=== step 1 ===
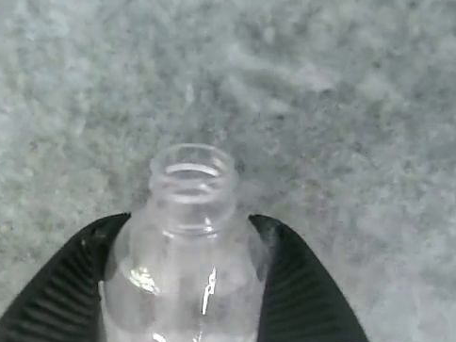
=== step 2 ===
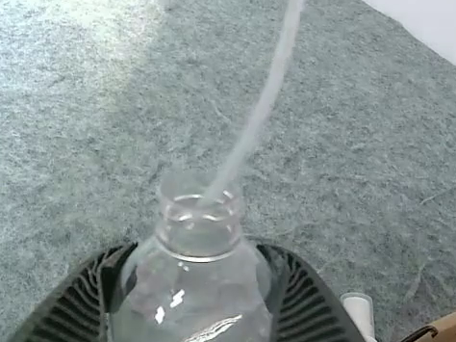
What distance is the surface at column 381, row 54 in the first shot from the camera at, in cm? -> 11.3
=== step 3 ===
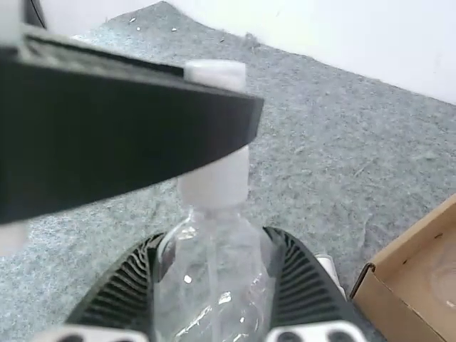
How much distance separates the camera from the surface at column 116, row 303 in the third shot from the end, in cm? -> 10.7
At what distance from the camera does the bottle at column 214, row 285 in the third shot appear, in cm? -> 10.4
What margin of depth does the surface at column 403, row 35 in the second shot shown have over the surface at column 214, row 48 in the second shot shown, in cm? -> 6.5
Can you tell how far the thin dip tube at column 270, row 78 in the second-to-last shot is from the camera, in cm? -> 37.2
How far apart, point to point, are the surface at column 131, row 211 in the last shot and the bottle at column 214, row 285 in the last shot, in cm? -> 21.1
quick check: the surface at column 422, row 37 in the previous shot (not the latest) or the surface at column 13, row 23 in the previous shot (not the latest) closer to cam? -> surface at column 13, row 23 in the previous shot (not the latest)
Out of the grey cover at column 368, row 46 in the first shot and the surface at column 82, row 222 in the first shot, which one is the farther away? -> surface at column 82, row 222 in the first shot
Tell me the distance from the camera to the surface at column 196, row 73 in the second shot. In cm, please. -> 35.9
